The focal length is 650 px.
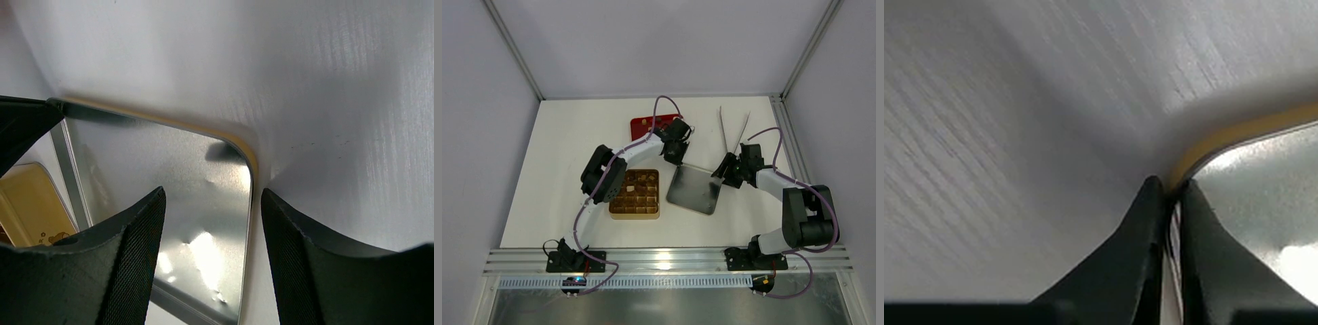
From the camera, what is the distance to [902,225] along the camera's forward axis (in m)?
0.150

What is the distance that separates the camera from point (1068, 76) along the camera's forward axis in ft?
0.447

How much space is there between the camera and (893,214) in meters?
0.148

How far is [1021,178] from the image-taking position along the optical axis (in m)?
0.146

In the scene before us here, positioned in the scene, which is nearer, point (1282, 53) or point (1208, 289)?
point (1208, 289)

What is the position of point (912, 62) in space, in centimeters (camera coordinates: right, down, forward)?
(-3.7, -2.0, 13.3)

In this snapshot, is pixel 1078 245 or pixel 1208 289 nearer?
pixel 1208 289

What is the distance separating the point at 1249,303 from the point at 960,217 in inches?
3.34

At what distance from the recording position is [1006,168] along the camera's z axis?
0.145 m

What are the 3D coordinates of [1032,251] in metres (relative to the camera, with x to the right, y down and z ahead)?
(-0.015, 0.021, 0.155)

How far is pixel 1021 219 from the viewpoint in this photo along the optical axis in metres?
0.151

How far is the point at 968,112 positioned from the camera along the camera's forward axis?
139mm

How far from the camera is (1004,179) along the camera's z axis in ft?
0.480

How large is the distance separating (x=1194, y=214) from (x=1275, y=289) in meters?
0.037

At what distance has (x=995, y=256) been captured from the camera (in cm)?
15.5

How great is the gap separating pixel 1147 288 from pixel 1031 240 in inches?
2.74

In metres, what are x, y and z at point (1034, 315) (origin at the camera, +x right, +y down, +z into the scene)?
(-0.003, 0.008, 0.036)

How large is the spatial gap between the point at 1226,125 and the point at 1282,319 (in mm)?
113

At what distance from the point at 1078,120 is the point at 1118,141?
1.0 centimetres

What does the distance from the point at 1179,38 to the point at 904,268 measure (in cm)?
8.1

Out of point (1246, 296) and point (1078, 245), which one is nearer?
point (1246, 296)
